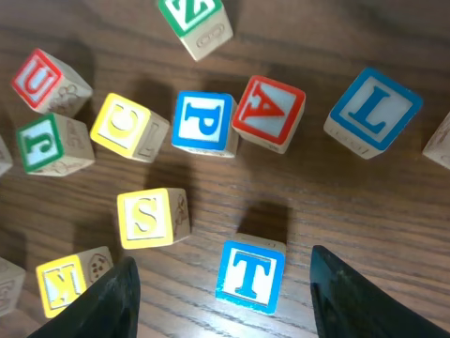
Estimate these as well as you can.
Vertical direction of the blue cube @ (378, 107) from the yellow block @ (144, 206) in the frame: up
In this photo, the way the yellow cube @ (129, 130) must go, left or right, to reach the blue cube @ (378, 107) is right.
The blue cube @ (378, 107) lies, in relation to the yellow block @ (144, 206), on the right side of it in the image.
